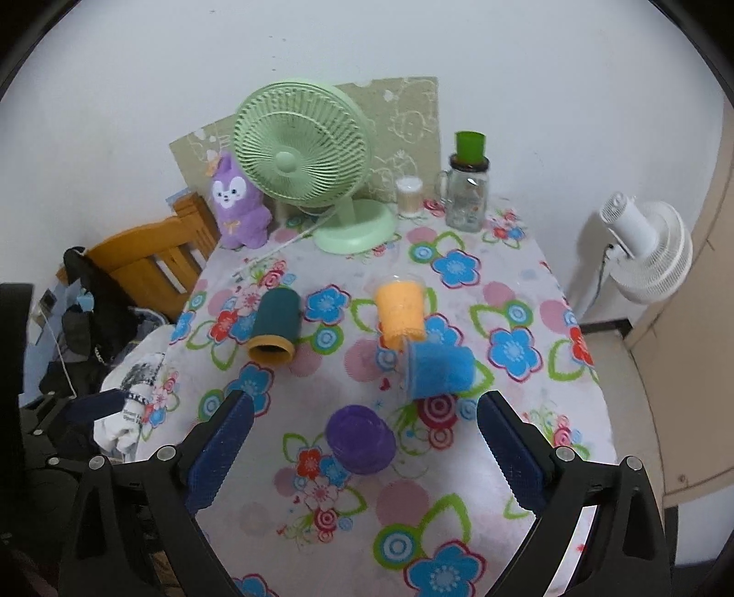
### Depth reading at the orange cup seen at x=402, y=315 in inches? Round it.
About 13 inches.

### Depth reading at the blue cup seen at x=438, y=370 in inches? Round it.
About 11 inches.

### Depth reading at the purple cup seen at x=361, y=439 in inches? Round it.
About 9 inches.

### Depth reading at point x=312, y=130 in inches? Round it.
About 11 inches.

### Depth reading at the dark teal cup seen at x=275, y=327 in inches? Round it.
About 14 inches.

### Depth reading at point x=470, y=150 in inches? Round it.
About 15 inches.

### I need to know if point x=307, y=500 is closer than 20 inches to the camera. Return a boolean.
true

